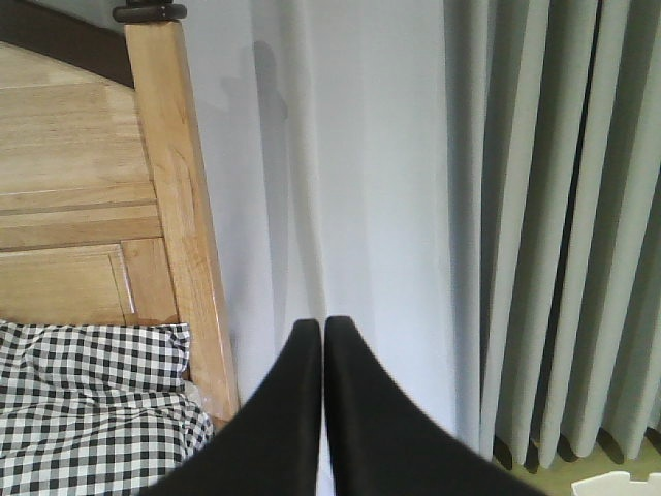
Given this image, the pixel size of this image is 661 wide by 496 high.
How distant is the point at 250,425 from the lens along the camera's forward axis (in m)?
0.076

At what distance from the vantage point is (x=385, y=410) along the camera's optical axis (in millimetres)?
79

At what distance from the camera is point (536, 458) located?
4.054 feet

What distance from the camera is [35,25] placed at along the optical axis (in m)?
0.658

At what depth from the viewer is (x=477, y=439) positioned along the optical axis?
1151mm

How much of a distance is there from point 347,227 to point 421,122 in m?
0.209

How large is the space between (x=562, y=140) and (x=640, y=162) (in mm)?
161

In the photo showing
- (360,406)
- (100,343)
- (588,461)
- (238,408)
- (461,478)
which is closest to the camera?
(461,478)

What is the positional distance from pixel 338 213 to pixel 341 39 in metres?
0.268

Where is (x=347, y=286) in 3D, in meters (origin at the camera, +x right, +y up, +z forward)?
(0.046, -0.105, 0.870)

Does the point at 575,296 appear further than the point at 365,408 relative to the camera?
Yes

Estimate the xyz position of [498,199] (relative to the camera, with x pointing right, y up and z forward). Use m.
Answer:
(0.337, 0.048, 0.972)

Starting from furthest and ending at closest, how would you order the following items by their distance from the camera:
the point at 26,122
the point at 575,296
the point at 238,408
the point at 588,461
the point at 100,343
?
the point at 588,461
the point at 575,296
the point at 238,408
the point at 100,343
the point at 26,122

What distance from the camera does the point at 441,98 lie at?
80.9 cm

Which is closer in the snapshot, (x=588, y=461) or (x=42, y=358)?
(x=42, y=358)

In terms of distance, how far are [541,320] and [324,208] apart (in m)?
0.556

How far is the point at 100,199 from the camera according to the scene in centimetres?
73.5

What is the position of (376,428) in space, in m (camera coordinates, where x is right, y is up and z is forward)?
(0.008, -0.029, 0.074)

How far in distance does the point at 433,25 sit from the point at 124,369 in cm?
69.2

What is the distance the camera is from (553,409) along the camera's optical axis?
3.708ft

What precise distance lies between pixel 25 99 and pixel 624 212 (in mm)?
1032

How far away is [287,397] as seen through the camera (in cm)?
8.3

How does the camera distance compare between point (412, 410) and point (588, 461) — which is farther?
point (588, 461)
